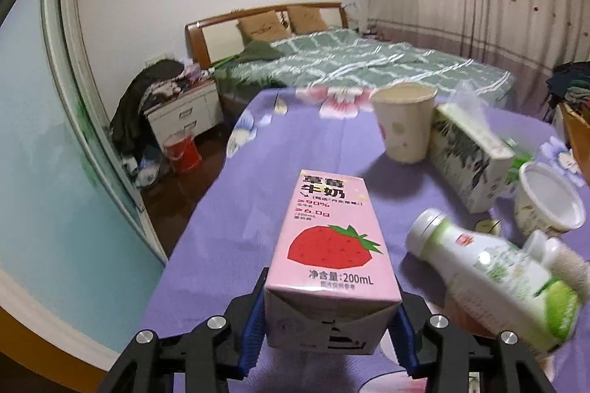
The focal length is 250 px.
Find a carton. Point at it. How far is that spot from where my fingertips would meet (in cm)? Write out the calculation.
Where the fingertips would meet: at (322, 278), depth ≈ 13.1 cm
Carton: at (331, 287), depth ≈ 8.4 cm
Forward = object depth - fingertip depth = 8.4 - 13.1 = -4.7 cm
Right of the fingertips ≈ 0.3 cm
Down from the fingertips ≈ -0.9 cm
Distance = √(forward² + right² + down²) = √((-4.7)² + 0.3² + (-0.9)²) = 4.8 cm
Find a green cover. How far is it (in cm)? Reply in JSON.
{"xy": [336, 58], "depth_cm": 141.7}
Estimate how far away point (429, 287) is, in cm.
18.0
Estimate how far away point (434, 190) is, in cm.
25.8
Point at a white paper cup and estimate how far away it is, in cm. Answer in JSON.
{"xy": [403, 108], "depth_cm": 23.5}
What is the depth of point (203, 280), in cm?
19.4
